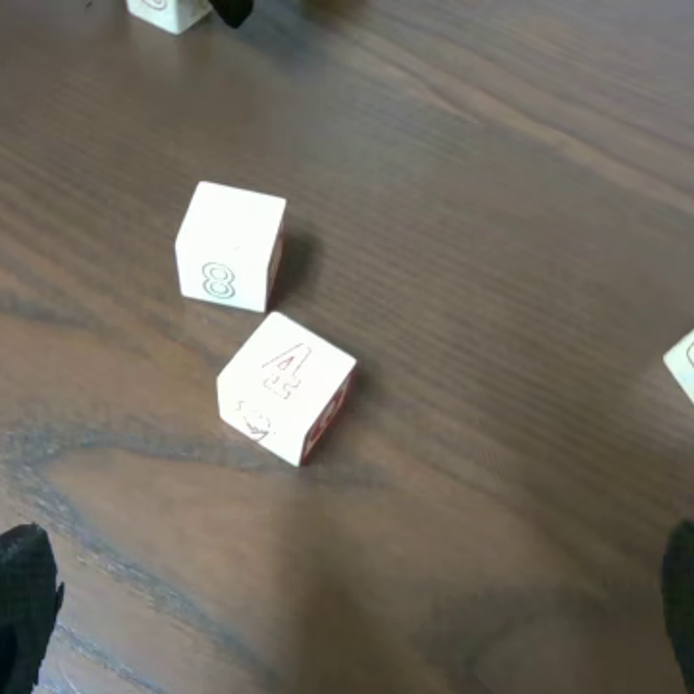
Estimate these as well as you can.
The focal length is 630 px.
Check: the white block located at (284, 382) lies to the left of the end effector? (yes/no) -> Yes.
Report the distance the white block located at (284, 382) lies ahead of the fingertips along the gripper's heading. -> 3.3 inches.
